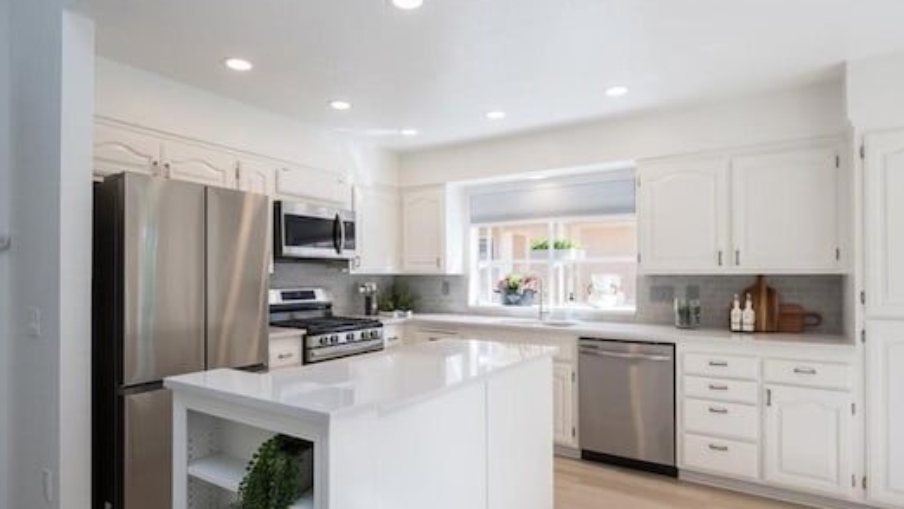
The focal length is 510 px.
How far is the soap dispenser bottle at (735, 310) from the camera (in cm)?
346.1
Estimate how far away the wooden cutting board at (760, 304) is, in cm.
347.5
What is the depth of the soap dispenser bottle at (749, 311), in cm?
340.8
